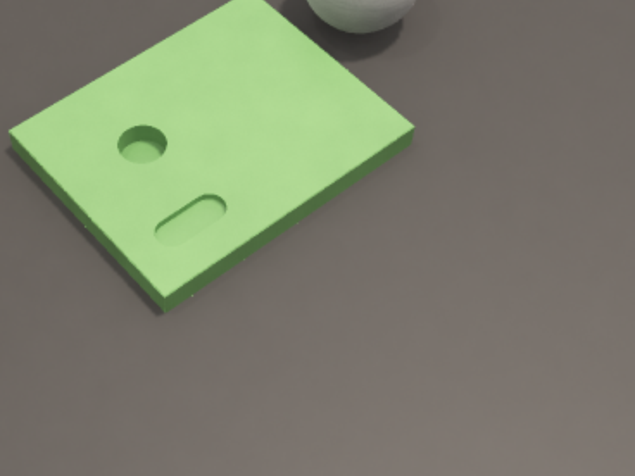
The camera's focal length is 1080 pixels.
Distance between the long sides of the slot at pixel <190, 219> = 1.4 cm
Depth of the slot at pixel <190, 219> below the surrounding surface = 0.4 cm
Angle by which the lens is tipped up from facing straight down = 35 deg
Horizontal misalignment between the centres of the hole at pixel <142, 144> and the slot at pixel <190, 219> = 4.5 cm
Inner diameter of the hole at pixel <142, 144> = 2.1 cm
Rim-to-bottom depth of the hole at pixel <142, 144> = 1.0 cm
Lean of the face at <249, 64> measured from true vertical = 90 deg
